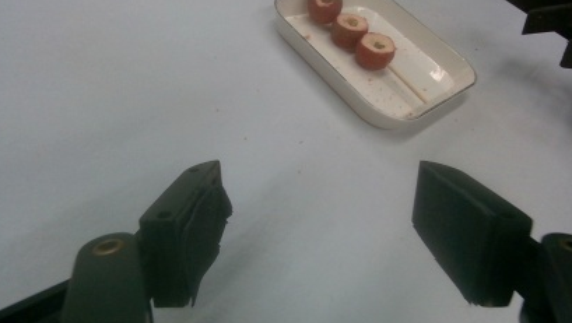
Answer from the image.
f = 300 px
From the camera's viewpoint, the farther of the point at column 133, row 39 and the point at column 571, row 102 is the point at column 571, row 102.
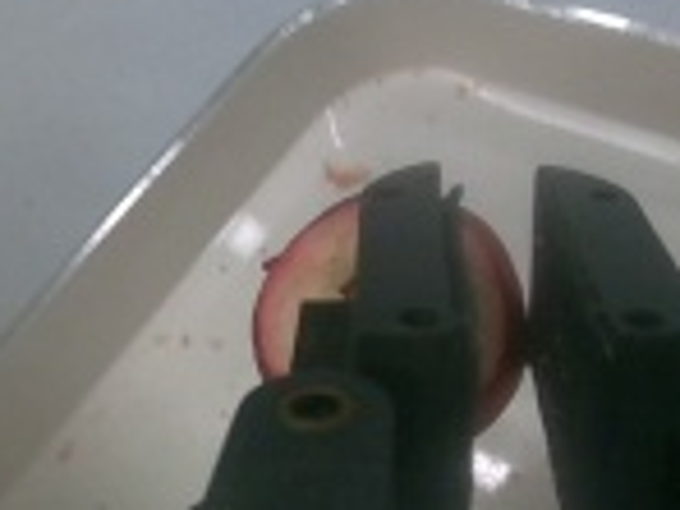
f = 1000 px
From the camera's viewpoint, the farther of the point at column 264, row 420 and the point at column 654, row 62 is the point at column 654, row 62.
